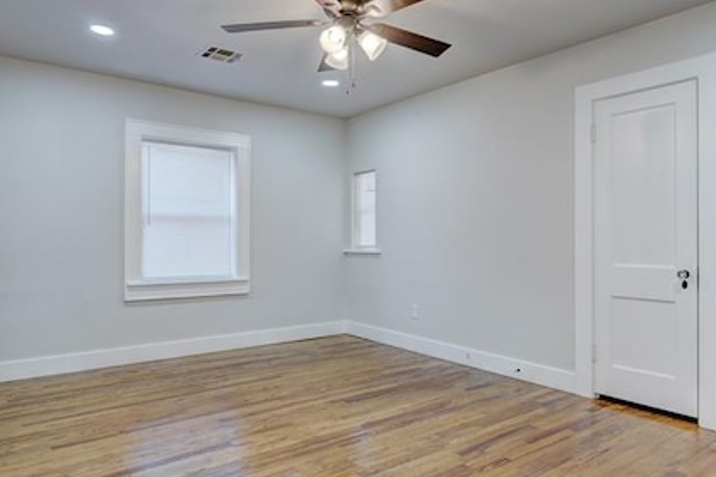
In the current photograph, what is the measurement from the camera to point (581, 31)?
11.6 feet

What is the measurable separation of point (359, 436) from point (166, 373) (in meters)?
2.12

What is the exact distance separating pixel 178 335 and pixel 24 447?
211 cm

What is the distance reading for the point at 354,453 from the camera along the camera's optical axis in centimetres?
271

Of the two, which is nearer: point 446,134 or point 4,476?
point 4,476

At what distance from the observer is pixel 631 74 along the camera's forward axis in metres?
3.46

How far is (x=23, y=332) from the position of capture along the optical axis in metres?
4.13

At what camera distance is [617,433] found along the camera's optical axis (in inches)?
118

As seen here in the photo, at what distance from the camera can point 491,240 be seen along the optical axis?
441cm

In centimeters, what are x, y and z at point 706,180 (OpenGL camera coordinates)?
(212, 35, -311)

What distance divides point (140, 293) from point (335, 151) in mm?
2693

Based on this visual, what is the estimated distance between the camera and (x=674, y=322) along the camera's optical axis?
3270 millimetres

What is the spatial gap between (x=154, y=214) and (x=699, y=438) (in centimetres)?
457

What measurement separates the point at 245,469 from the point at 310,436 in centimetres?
51

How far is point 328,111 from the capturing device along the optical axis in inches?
228

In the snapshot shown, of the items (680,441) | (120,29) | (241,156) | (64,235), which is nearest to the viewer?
(680,441)

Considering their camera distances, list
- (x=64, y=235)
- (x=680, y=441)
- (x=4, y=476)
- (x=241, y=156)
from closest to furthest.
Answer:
(x=4, y=476), (x=680, y=441), (x=64, y=235), (x=241, y=156)

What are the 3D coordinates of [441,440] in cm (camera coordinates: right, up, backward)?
(48, -116, -289)

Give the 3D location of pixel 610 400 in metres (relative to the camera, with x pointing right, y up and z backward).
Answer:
(1.78, -1.15, -3.58)

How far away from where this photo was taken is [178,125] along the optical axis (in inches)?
193

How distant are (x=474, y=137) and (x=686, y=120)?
5.57 feet

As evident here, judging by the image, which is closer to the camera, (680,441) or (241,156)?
(680,441)

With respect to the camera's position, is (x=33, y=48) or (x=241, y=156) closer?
(x=33, y=48)
